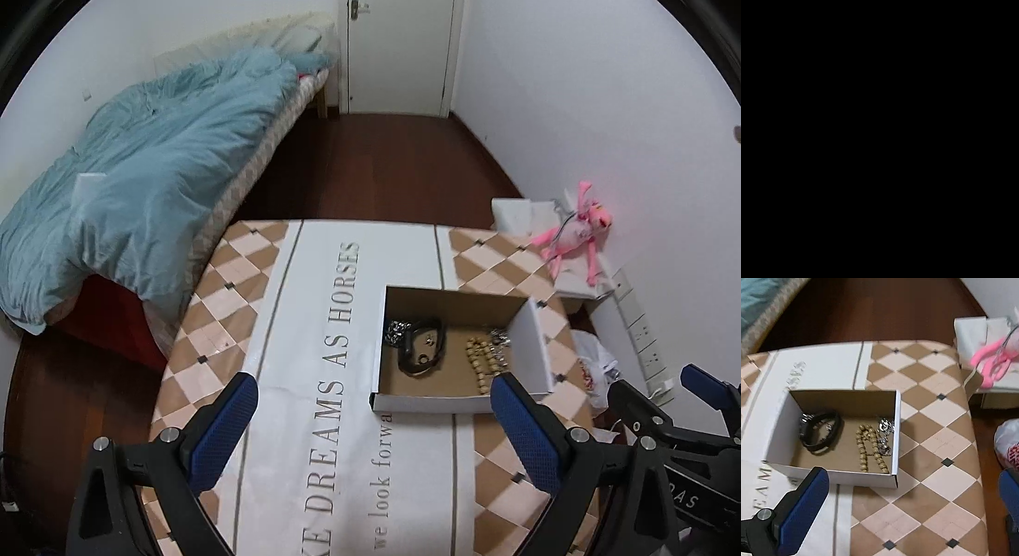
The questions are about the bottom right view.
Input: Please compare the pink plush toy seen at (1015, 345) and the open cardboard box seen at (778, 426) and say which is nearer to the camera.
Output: The open cardboard box
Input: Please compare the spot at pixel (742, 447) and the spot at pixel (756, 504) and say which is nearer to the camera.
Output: The spot at pixel (756, 504)
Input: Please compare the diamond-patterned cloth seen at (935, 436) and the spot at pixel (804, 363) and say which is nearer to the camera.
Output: The diamond-patterned cloth seen at (935, 436)
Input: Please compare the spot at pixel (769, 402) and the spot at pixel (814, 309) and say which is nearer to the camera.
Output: The spot at pixel (769, 402)
